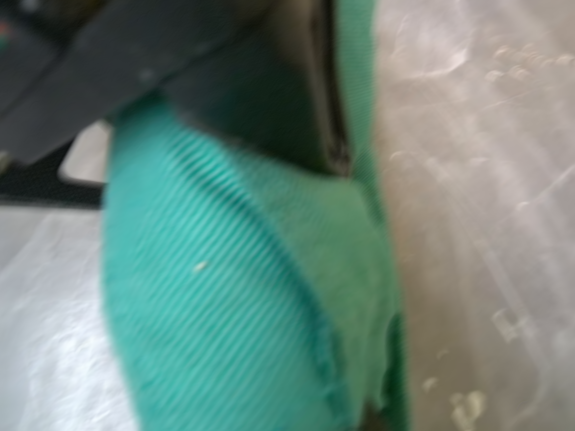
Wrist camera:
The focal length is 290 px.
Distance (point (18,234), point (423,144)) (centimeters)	21.6
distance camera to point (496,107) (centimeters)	19.7
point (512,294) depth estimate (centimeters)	15.7
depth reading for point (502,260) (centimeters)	16.2
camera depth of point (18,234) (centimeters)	11.9
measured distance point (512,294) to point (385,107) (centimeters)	11.4
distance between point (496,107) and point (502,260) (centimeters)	9.5
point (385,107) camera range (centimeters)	18.3
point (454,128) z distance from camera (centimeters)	18.6
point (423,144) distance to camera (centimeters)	17.9
